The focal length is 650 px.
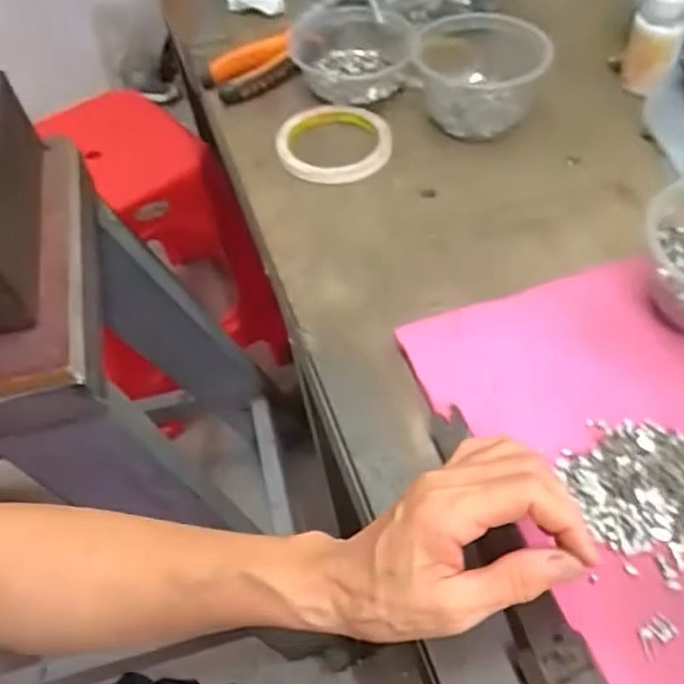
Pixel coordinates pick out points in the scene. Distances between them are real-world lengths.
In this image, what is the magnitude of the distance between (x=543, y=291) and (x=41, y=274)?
39.5 cm

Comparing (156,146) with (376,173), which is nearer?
(376,173)

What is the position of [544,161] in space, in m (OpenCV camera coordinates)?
(0.172, -0.151, 0.548)

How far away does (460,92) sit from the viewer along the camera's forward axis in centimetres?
58.5

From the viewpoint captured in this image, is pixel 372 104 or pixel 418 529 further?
pixel 372 104

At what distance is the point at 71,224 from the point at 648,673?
1.790 ft

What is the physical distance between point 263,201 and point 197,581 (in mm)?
316

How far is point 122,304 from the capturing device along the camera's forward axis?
869 mm

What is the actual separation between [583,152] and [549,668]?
1.422 ft

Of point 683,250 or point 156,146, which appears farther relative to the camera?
point 156,146

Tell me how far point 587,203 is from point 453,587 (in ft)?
1.187

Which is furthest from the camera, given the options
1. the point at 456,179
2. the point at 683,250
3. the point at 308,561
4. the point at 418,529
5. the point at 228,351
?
the point at 228,351

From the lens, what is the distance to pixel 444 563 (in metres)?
0.279

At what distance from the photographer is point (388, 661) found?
3.078 ft

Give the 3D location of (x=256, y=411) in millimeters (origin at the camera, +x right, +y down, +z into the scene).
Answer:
(-137, 115, 1066)

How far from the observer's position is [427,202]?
0.525m

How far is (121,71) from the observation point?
64.36 inches

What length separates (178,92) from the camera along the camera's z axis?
1.609 metres

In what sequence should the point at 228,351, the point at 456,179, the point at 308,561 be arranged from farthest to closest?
the point at 228,351 → the point at 456,179 → the point at 308,561

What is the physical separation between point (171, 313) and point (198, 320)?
35 mm

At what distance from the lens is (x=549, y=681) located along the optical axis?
289 millimetres

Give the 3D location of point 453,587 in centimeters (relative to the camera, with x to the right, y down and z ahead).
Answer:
(4.9, 10.8, 27.5)

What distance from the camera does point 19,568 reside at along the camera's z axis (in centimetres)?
32.1
